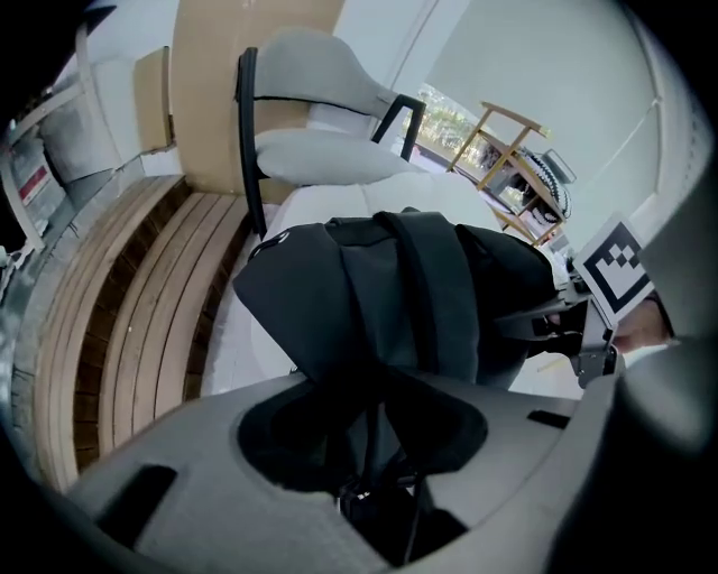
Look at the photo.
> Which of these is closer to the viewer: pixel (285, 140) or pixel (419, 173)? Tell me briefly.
That would be pixel (285, 140).
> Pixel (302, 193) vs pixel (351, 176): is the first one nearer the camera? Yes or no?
Yes.
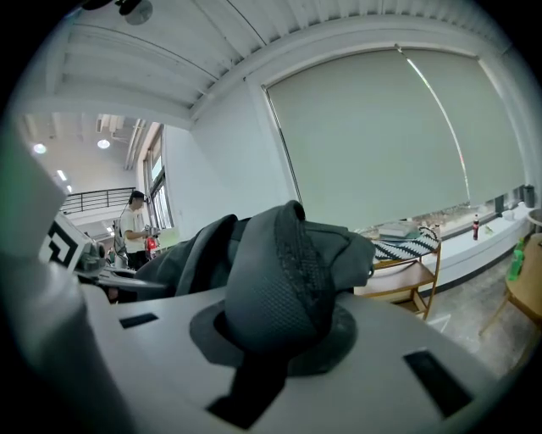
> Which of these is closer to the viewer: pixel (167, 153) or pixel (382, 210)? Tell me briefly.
That would be pixel (382, 210).
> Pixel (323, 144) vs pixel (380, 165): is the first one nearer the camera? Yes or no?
No.
